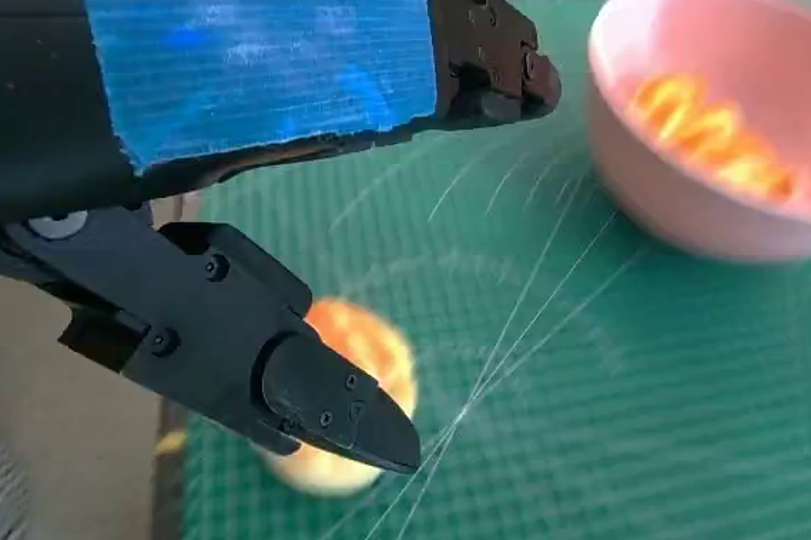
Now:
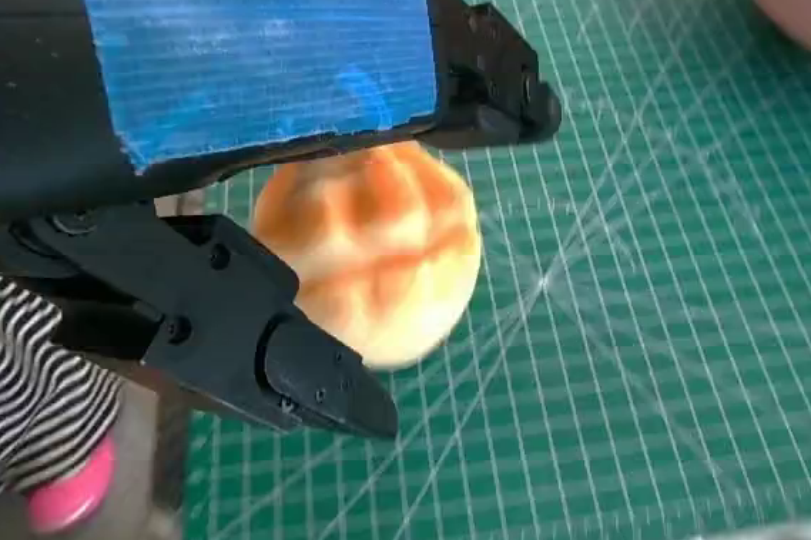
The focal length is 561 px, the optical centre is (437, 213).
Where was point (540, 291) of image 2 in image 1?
[457, 424]
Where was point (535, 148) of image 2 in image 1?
[450, 307]
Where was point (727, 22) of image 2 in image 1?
[595, 201]
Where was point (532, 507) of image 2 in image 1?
out of view
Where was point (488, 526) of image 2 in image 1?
out of view
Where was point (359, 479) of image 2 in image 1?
out of view
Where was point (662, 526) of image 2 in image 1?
out of view
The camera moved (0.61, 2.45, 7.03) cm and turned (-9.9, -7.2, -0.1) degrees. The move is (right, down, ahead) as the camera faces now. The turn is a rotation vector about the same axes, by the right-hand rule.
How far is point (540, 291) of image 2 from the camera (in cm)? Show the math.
Same point in image 1: (457, 424)
Lens distortion: small
With the camera's turn undone = (457, 424) rotated by (9.9, 7.2, 0.1) degrees = (525, 321)
Disparity in y = 321 - 291 = 30 px
Pixels from centre = 321 - 213 = 108 px
Depth = (focal length * move down - pixels from centre * move ahead) / disparity = (561 * 2.45 - 108 * 7.03) / 30 = (1374.45 - 759.24) / 30 = 615.21 / 30 = 20.5 cm
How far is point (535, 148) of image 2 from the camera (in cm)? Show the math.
Same point in image 1: (450, 307)
Lens distortion: small
With the camera's turn undone = (450, 307) rotated by (9.9, 7.2, 0.1) degrees = (521, 210)
Disparity in y = 210 - 148 = 62 px
Pixels from centre = 210 - 213 = -3 px
Depth = (focal length * move down - pixels from centre * move ahead) / disparity = (561 * 2.45 - (-3) * 7.03) / 62 = (1374.45 - (-21.09)) / 62 = 1395.54 / 62 = 22.5 cm
